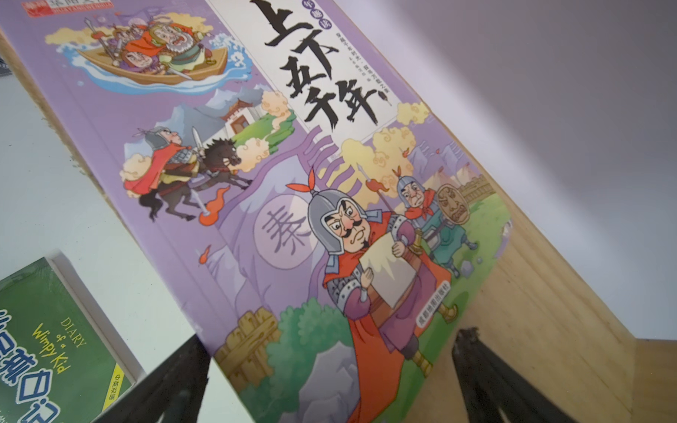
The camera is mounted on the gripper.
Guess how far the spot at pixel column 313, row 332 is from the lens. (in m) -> 0.102 meters
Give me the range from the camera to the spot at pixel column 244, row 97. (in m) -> 0.127 meters
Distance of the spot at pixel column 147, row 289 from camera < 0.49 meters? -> Yep
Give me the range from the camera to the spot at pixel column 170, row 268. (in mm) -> 90 millimeters
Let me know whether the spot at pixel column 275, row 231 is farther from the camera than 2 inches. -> Yep
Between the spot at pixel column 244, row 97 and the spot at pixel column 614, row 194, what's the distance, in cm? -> 38.7 centimeters
